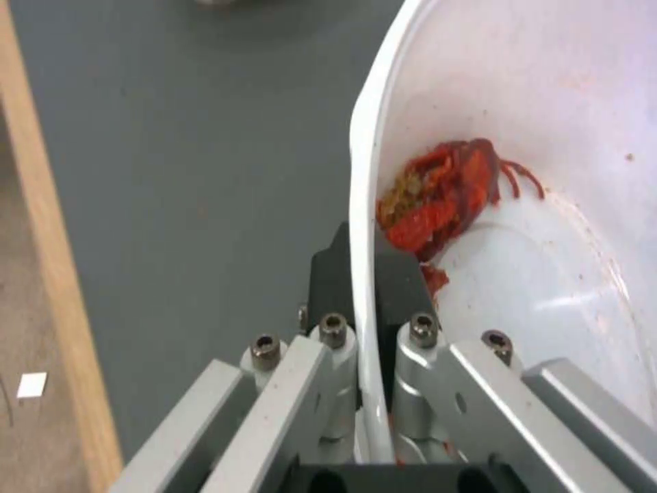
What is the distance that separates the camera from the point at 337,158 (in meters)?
0.281

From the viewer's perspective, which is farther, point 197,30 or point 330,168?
point 197,30

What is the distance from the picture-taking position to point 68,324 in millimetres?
213

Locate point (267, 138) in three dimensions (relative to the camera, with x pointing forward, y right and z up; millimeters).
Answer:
(283, -53, 69)

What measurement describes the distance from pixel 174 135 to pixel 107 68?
93mm

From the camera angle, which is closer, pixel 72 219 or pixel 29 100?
pixel 72 219

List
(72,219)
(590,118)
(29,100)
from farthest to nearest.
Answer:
1. (29,100)
2. (72,219)
3. (590,118)

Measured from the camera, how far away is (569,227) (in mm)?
202

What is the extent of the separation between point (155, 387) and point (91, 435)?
3.8cm

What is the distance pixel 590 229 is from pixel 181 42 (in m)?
0.354

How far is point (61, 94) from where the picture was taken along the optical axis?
28.6cm

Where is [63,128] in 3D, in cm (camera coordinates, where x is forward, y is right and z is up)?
(27.3, -22.1, 7.3)

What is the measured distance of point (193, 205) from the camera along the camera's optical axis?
0.254m

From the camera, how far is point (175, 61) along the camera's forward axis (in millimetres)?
311

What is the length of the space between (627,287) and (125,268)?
32.0cm

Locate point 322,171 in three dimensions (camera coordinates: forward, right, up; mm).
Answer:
(275, -7, 46)

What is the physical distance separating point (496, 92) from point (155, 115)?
26.4 cm

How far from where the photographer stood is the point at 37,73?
29.3 cm

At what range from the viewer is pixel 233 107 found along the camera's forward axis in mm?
294

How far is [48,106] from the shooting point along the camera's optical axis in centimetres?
28.0

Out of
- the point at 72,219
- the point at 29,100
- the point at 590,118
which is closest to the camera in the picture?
the point at 590,118

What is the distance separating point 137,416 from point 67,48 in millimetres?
273
